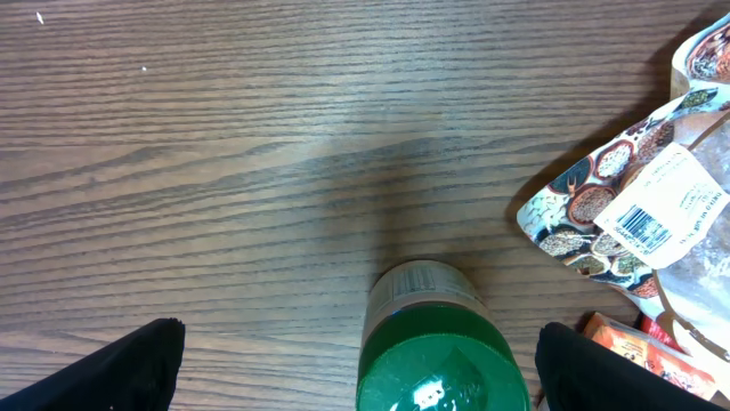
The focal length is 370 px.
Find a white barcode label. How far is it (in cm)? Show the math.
Pixel: (659, 215)
Opposite edges: (629, 249), (706, 170)
Size in the image = √((706 − 629)² + (249 − 170)²) = 110 px
Actual size ≈ 4.7 cm
Depth = focal length × actual size / size in the image = 370 × 4.7 / 110 = 15.8 cm
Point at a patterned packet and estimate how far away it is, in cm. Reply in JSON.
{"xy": [622, 200], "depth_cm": 16.6}
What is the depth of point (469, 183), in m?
0.205
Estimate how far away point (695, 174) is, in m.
0.163
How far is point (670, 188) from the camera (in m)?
0.163
